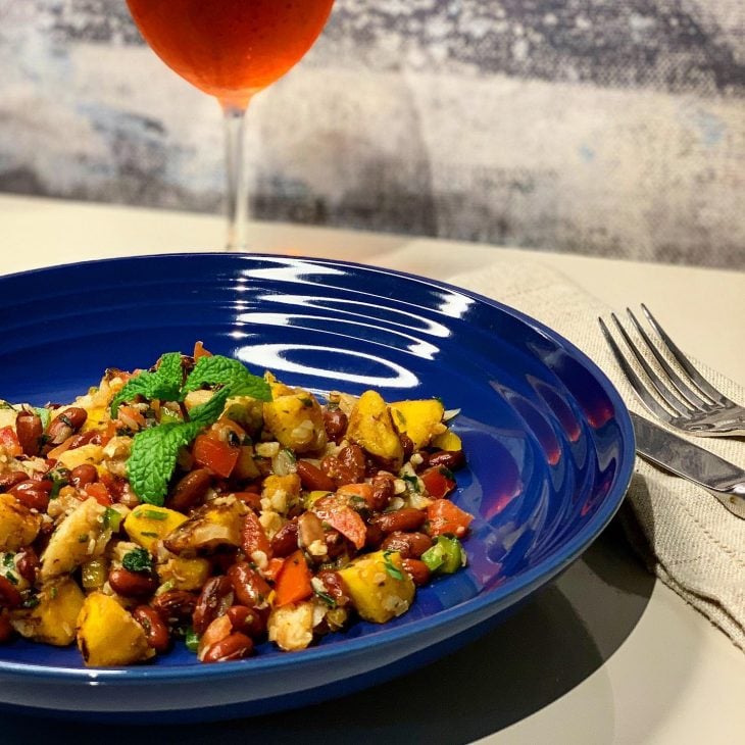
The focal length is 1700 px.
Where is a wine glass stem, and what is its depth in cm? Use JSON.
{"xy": [236, 177], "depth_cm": 73.8}
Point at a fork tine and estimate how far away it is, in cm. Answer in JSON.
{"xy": [634, 377], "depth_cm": 57.6}
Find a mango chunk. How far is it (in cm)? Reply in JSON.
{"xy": [109, 634], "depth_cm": 43.0}
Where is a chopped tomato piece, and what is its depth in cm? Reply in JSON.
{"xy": [293, 580], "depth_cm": 45.6}
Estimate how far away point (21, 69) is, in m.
0.886
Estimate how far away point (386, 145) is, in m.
0.857
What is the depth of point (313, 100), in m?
0.854
